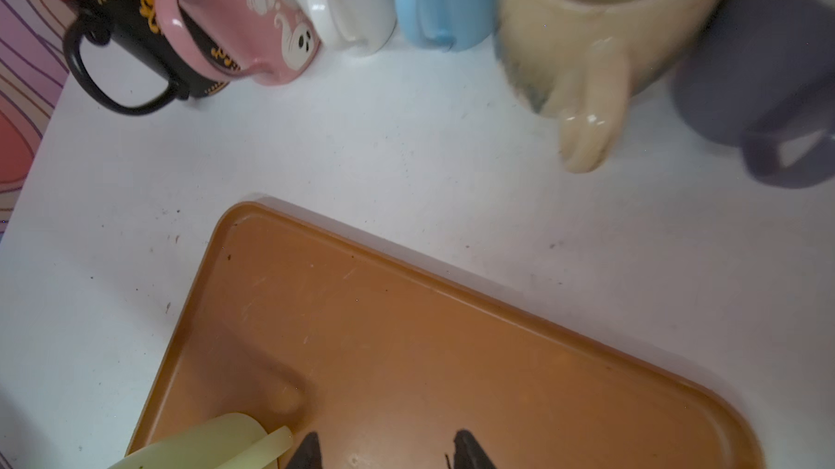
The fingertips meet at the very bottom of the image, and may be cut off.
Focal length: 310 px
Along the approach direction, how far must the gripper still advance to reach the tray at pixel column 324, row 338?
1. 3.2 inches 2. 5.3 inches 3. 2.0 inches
2
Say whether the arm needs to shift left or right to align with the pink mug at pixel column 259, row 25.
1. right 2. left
2
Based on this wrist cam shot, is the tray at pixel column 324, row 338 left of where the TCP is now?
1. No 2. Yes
2
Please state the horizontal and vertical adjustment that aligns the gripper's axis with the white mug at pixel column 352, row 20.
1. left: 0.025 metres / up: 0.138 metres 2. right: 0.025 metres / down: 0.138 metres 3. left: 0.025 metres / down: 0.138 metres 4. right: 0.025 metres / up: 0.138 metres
1
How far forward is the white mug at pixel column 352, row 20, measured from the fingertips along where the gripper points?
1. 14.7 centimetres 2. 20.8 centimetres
2
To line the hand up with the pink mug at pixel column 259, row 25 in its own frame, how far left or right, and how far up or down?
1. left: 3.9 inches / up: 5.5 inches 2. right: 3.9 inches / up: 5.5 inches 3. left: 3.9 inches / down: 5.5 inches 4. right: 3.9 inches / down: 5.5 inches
1
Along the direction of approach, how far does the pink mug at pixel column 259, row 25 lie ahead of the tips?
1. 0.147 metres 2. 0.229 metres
2
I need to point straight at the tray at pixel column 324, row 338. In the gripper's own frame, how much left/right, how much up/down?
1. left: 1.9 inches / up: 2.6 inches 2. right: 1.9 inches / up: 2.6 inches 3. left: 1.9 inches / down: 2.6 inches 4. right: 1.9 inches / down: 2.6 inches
3
